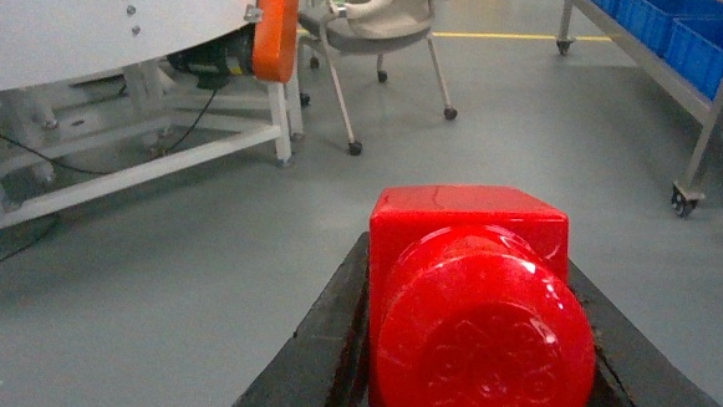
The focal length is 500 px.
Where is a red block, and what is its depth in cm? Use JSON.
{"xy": [482, 334], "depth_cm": 6.1}
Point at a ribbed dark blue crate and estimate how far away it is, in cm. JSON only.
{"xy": [648, 13], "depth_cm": 197.6}
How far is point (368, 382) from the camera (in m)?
0.079
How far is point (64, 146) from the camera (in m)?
1.728
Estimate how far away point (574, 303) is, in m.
0.064
